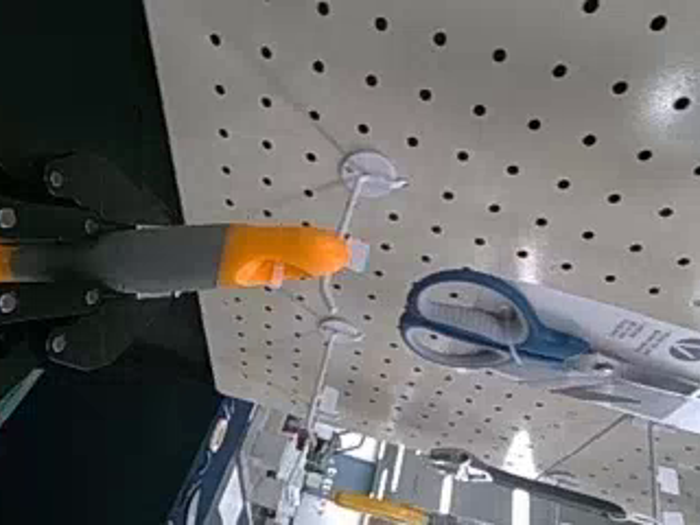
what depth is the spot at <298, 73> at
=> 255 millimetres
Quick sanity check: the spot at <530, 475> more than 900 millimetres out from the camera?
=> no
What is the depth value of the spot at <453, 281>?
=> 209 millimetres
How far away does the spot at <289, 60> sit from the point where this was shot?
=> 251 millimetres
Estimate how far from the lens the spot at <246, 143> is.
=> 299 millimetres
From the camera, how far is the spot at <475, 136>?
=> 254 millimetres
